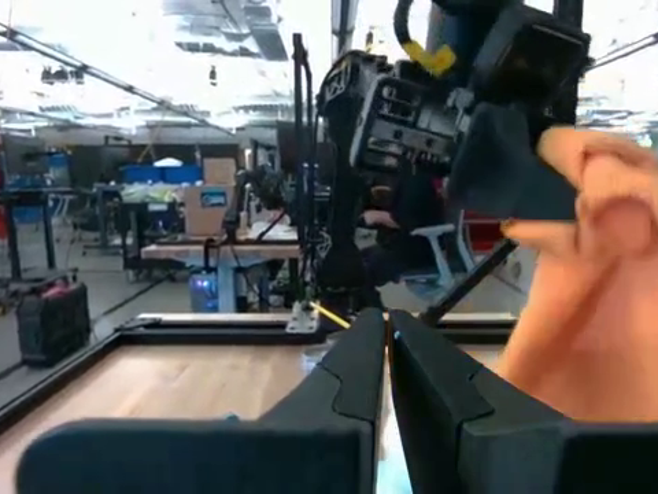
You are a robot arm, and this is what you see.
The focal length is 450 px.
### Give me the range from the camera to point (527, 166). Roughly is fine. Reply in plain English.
The distance between the lens and point (527, 166) is 21 centimetres.

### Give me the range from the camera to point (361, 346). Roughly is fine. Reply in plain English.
The distance between the lens and point (361, 346) is 8 centimetres.

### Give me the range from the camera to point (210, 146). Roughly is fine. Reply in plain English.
The distance between the lens and point (210, 146) is 456 centimetres.

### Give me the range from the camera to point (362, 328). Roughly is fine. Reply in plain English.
The distance between the lens and point (362, 328) is 9 centimetres.

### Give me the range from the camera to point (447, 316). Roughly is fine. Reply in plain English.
The distance between the lens and point (447, 316) is 83 centimetres.

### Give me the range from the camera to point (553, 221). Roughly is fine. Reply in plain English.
The distance between the lens and point (553, 221) is 19 centimetres.

